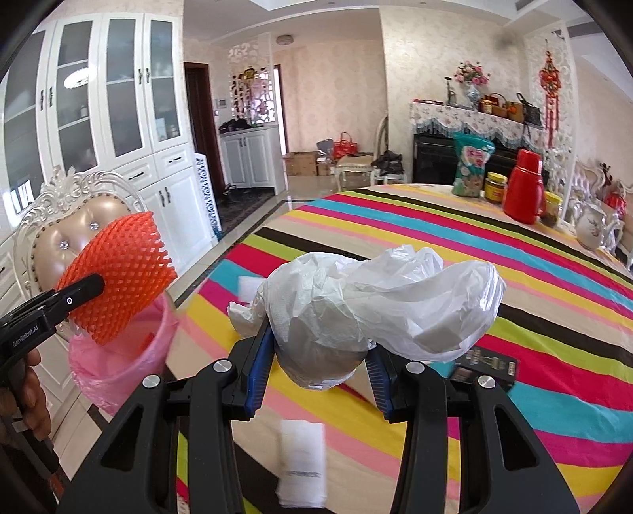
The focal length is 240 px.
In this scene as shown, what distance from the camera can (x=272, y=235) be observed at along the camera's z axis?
0.589m

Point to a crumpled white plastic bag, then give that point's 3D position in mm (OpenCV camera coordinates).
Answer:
[376,304], at (22, 16, 89)

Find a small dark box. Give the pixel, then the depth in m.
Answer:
(487, 364), 0.214 m

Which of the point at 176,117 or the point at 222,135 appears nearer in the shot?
the point at 176,117

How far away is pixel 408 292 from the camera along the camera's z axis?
82 mm

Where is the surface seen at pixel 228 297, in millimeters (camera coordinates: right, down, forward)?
(-159, 63, 408)

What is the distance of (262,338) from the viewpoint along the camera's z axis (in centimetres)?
9.8

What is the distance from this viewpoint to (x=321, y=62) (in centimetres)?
311.7

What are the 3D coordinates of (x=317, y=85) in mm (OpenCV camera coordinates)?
(-23, -3017, 3390)

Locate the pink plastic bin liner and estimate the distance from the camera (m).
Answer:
(118,356), 0.377 m

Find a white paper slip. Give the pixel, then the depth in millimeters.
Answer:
[301, 458], 167 millimeters

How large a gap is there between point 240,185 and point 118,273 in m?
3.562

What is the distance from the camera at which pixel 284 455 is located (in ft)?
0.619

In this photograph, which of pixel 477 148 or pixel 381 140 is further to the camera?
pixel 381 140

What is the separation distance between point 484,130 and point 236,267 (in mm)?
2571

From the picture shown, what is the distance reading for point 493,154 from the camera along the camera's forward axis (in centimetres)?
173.8

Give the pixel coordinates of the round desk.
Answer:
(534, 316)

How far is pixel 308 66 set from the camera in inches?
126.60

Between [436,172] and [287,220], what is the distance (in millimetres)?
2015

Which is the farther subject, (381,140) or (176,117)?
(381,140)

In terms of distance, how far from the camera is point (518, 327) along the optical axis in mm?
286

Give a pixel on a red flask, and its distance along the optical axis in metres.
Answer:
[522, 186], 0.552 metres

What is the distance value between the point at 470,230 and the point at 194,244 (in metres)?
2.030
